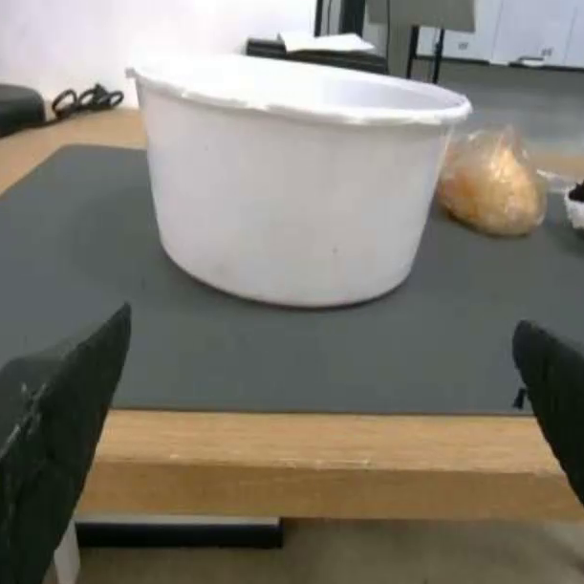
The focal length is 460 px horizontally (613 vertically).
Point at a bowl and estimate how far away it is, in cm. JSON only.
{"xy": [304, 185], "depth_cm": 25.1}
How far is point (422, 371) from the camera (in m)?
0.269
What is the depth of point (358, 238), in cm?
27.9
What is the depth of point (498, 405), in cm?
25.3
